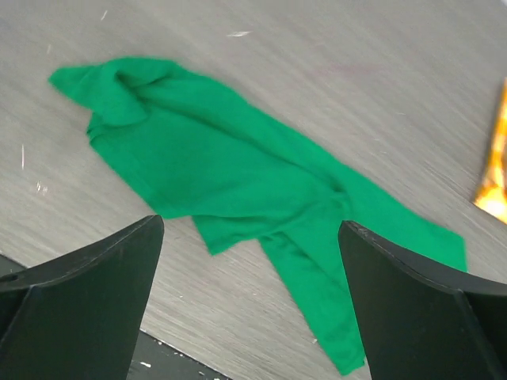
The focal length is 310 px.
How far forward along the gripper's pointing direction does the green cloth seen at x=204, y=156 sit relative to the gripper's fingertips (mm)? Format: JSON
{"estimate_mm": 195}
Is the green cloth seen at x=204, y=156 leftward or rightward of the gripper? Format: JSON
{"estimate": "left"}
